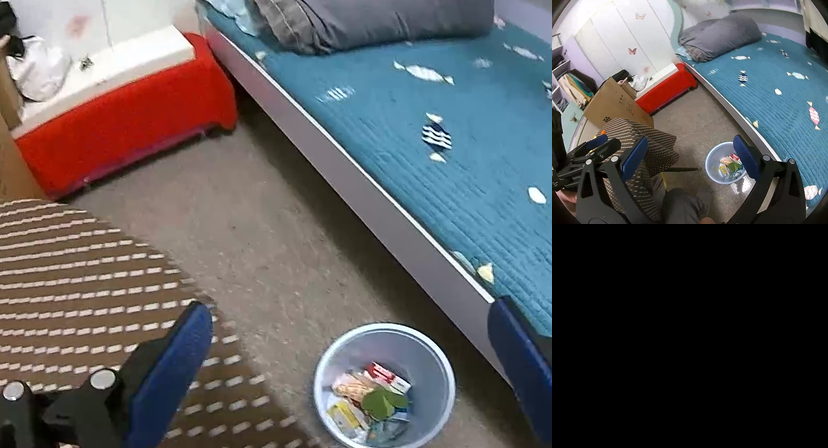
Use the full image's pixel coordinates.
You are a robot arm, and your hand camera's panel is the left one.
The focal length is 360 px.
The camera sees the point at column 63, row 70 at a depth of 40 in.
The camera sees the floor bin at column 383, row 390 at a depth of 28 in.
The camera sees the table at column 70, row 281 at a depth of 8 in.
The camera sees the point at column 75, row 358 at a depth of 7 in.
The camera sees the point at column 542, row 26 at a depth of 40 in.
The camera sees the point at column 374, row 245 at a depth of 40 in.
